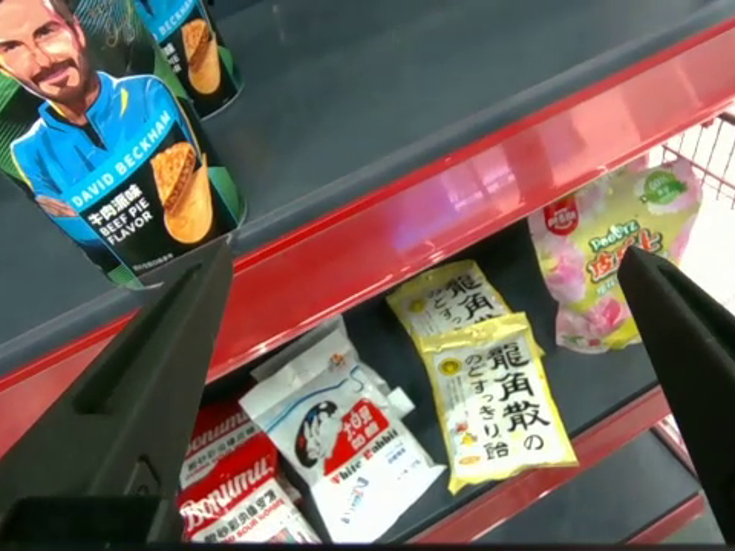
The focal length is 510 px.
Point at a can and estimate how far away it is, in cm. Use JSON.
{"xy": [43, 74], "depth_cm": 14.3}
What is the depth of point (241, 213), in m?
0.211
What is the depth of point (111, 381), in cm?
8.7
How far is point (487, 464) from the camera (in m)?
0.514
